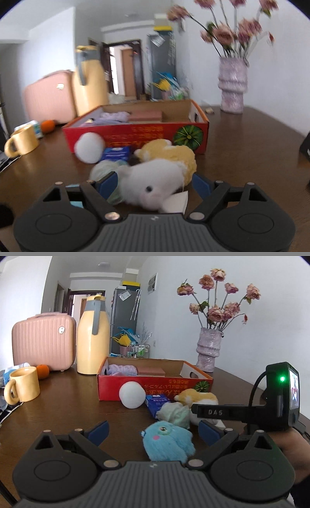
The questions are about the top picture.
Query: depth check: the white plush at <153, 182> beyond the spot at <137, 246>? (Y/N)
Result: Y
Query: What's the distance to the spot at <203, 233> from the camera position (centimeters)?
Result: 4.6 centimeters
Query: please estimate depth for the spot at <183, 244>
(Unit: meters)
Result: 0.041 meters
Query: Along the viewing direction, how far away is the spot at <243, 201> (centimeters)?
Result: 6.8 centimeters
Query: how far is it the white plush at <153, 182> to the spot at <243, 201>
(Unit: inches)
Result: 4.1 inches
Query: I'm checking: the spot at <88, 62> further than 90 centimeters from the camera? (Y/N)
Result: N
